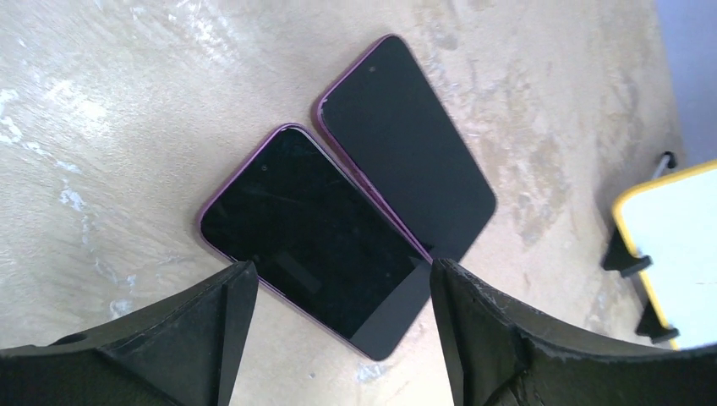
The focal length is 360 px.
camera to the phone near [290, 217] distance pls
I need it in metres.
0.182 m
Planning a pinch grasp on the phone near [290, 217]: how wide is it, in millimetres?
70 mm
